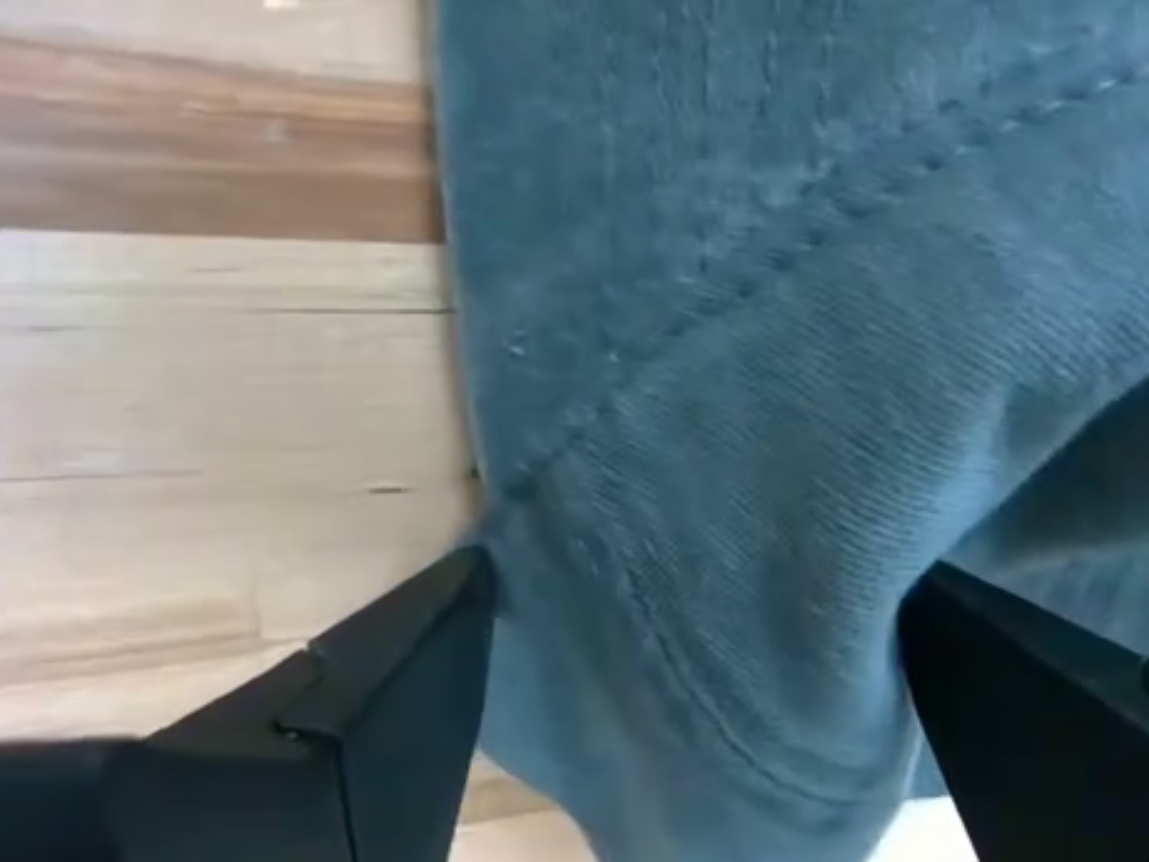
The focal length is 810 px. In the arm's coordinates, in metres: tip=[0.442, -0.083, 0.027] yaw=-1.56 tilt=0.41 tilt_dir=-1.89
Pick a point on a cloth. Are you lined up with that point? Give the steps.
Cloth: at (948, 275)
Going straight down, the gripper lands at: (721, 595)
Gap right in the picture ≈ 0.017 m
Gap up in the picture ≈ 0.046 m
Picture right, in the arm's axes = (cos(yaw), sin(yaw)) = (cos(-1.56), sin(-1.56)) = (0.011, -1.000)
Picture up, in the arm's axes = (-sin(yaw), cos(yaw)) = (1.000, 0.011)
Move = gap right × picture right + gap up × picture up = 0.017 × (0.011, -1.000) + 0.046 × (1.000, 0.011) = (0.046, -0.016) m
Goal = tip + move = (0.442, -0.083) + (0.046, -0.016) = (0.488, -0.099) m
Length of the move = √(0.046² + (-0.016)²) = 0.049 m
Lined up (within 0.02 m)? 0.049 ≥ 0.02, so no
